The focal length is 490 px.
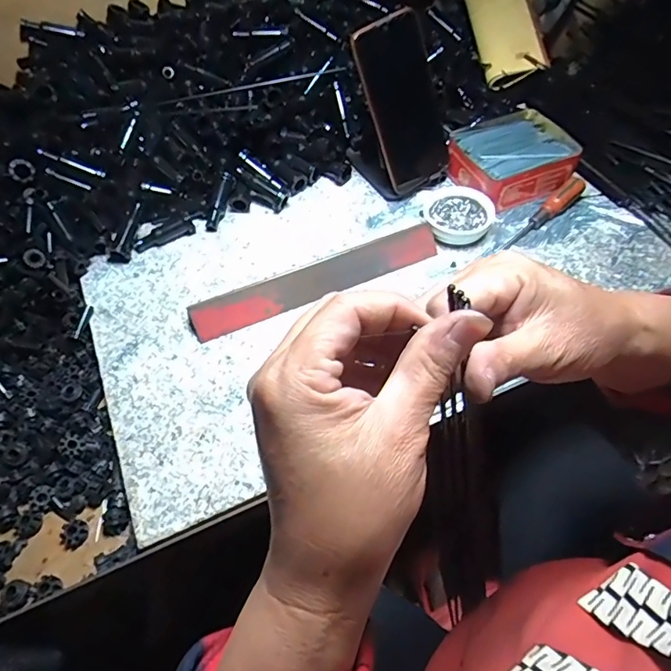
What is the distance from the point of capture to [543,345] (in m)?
0.229

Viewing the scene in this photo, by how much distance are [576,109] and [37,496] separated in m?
0.710

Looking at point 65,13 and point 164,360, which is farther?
point 65,13

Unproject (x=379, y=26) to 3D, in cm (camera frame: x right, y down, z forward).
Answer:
(4.3, -30.2, 48.2)

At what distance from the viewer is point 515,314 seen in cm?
23.6

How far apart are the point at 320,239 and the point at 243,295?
0.119 m

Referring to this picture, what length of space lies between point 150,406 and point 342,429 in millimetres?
319

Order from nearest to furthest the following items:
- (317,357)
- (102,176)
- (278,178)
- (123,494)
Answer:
1. (317,357)
2. (123,494)
3. (102,176)
4. (278,178)

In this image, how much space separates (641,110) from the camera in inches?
22.14

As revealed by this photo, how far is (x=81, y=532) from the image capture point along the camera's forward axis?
39.2 cm

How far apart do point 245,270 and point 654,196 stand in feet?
1.508

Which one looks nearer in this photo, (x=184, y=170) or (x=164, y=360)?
(x=164, y=360)

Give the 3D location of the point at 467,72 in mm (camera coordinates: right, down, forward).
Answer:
(176, -351, 656)

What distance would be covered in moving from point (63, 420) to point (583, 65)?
742mm

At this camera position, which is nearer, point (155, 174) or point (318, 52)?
point (155, 174)

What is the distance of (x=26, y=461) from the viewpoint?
420 millimetres

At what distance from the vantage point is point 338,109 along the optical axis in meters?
0.628

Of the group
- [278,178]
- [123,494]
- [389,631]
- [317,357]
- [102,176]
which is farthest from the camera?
[278,178]

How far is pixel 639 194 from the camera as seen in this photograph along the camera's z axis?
0.552 meters

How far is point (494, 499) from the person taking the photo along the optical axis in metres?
0.631

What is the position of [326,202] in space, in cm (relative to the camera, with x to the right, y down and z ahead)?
(-1.1, -15.9, 58.8)

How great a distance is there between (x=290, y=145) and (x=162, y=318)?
27.6 cm

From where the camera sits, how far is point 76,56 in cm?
59.7
